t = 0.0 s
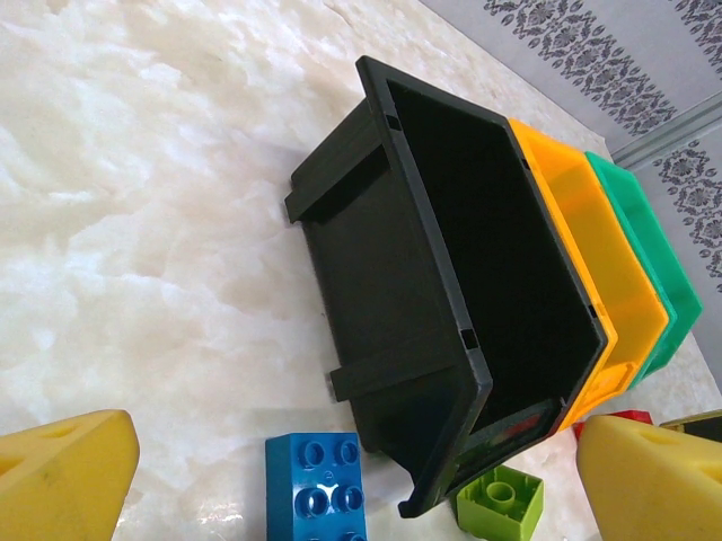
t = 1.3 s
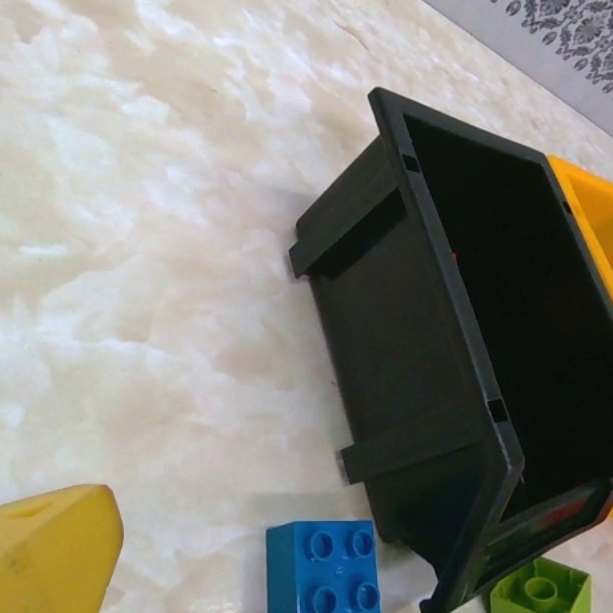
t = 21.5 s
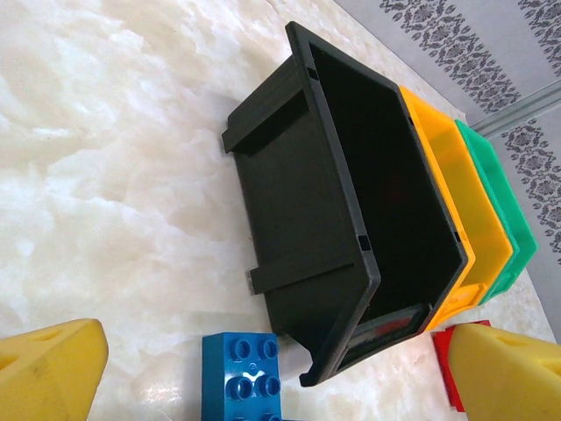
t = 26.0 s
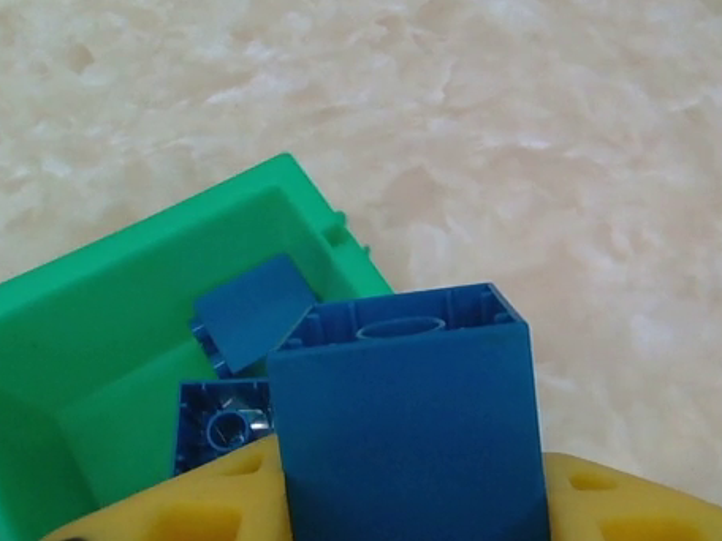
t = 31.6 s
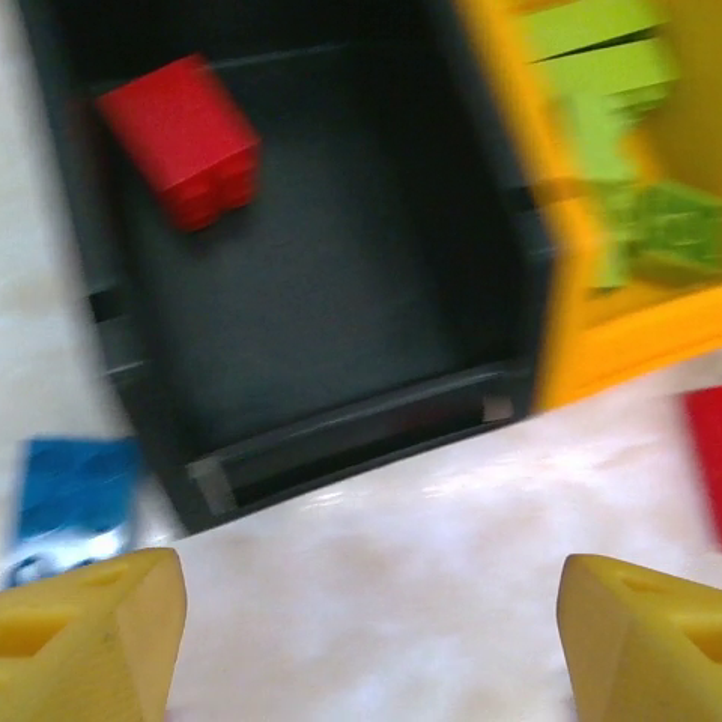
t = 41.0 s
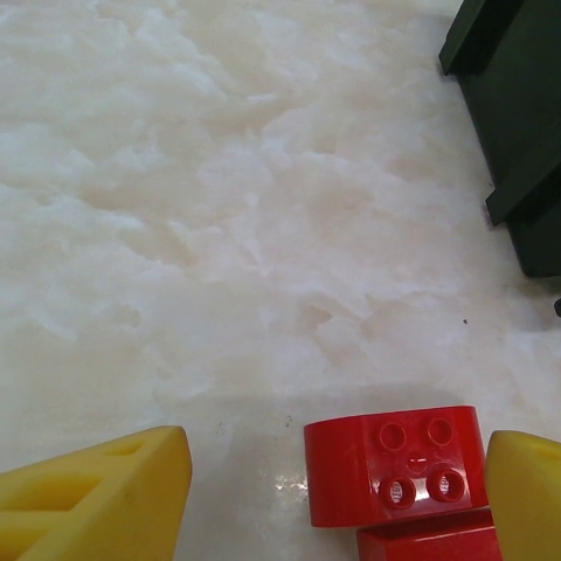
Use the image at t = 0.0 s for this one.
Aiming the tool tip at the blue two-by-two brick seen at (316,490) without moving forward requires 14 millimetres left and 66 millimetres down.
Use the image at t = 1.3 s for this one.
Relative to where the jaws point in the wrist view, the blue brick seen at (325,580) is 72 millimetres down.
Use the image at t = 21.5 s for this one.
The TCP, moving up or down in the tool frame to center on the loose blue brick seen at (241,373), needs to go 59 millimetres down.
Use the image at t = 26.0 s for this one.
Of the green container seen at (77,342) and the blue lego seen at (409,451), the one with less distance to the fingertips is the blue lego.
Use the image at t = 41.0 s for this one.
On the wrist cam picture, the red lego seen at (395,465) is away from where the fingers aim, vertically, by 40 millimetres down.
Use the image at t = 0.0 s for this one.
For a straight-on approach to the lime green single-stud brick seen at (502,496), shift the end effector 71 millimetres right and 120 millimetres down.
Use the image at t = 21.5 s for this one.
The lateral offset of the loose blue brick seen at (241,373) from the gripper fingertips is 16 millimetres left.
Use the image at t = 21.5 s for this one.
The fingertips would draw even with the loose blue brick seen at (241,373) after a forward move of 37 millimetres.
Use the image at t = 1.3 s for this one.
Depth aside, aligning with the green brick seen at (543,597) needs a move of 69 millimetres right and 127 millimetres down.
